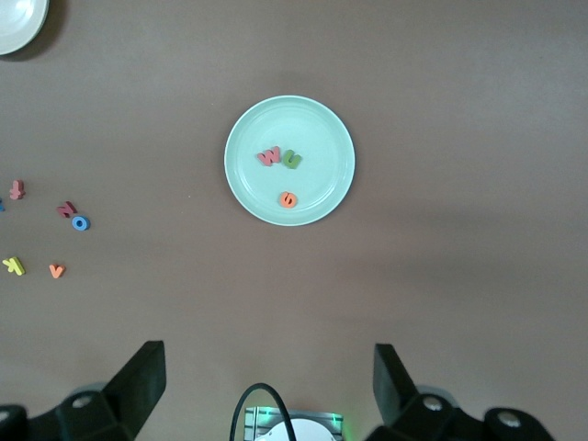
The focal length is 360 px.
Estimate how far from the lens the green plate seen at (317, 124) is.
53.9 cm.
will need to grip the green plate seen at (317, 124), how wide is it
19.9 cm.
